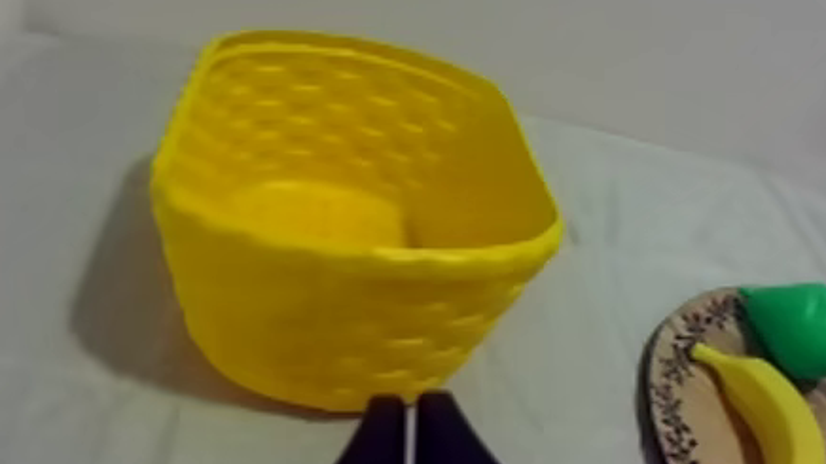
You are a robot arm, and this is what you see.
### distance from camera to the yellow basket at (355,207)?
roughly 20.0 inches

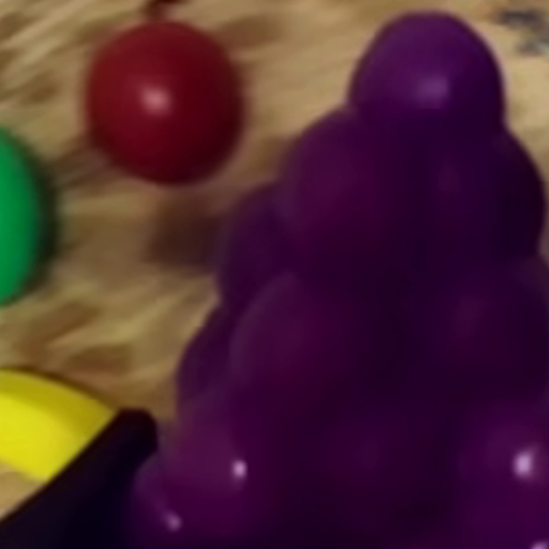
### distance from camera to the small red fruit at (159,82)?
roughly 9.8 inches

